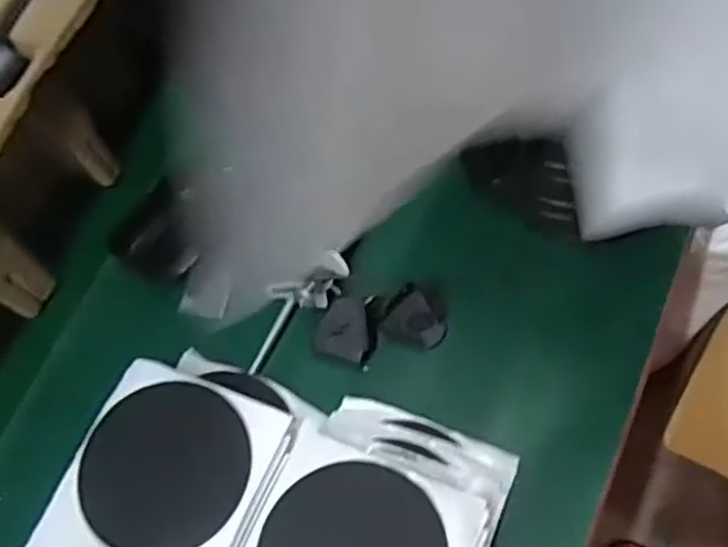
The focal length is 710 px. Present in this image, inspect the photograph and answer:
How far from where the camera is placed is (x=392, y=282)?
1.402ft

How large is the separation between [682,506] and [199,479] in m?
0.815

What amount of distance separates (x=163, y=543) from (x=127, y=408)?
83 millimetres

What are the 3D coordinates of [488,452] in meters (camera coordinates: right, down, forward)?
(0.071, 0.101, 0.384)

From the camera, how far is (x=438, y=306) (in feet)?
1.391

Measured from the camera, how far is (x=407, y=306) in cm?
42.4

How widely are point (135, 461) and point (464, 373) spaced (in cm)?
20.2

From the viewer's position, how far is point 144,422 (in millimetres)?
437

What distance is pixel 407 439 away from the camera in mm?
389

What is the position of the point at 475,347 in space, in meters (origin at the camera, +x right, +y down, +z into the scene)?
(0.069, 0.046, 0.420)

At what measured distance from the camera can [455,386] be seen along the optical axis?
0.416m

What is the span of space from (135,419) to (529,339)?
0.242m

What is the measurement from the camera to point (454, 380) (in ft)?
1.368

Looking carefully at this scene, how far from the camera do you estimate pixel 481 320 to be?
42.0 centimetres

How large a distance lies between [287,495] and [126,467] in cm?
11.3

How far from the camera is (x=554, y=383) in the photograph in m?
0.419

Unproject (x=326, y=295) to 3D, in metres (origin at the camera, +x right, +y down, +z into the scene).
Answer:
(-0.021, 0.015, 0.431)

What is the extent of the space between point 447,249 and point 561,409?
120 millimetres
